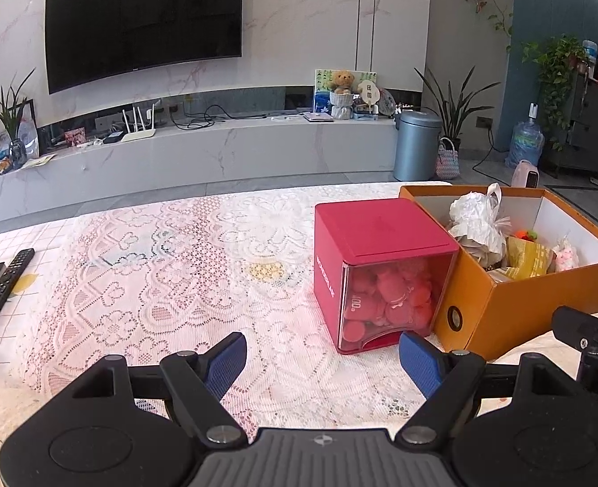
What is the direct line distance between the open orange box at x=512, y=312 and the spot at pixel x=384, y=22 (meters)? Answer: 2.03 m
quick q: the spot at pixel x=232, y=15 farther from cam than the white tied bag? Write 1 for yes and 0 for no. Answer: 1
